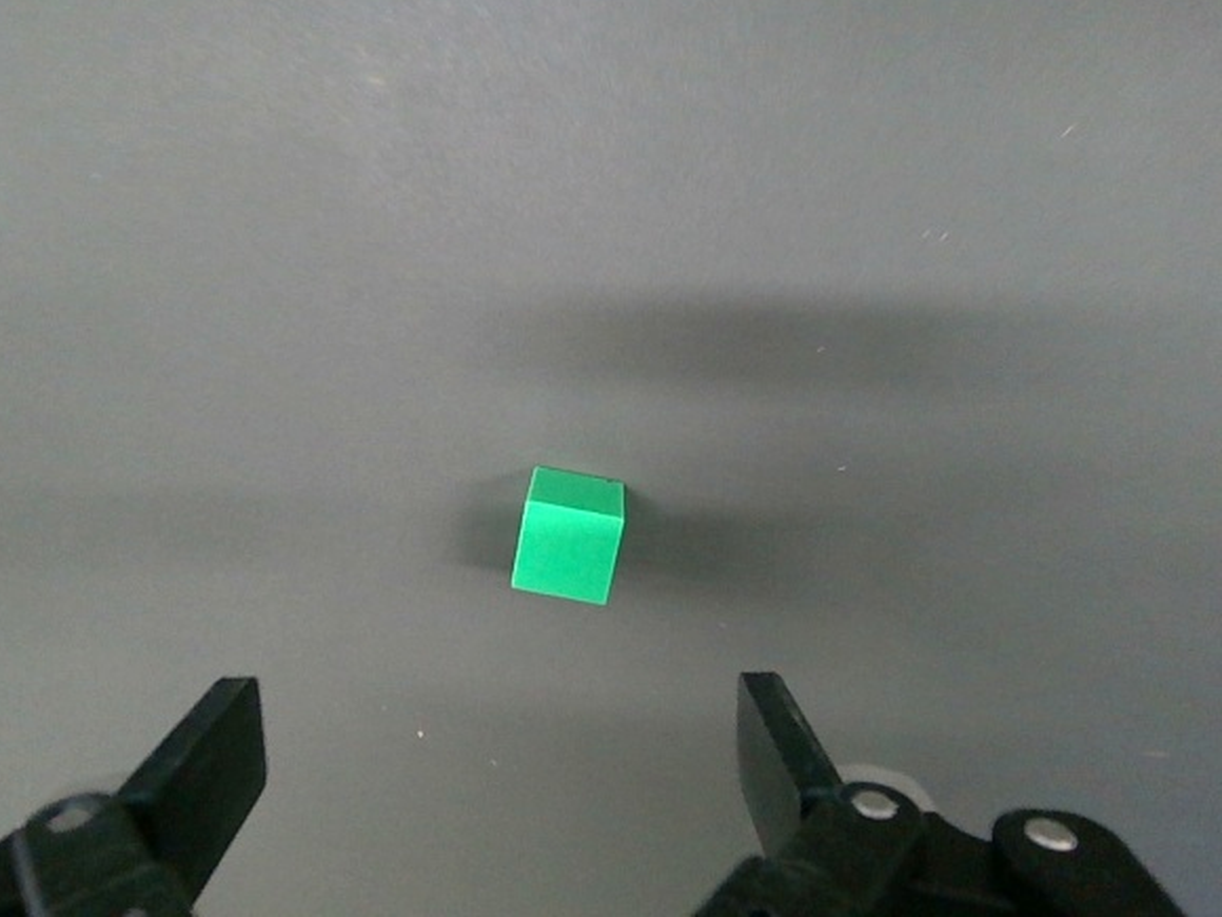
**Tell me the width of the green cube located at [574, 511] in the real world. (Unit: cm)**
About 3.4 cm.

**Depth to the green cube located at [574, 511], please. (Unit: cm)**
Roughly 27.9 cm.

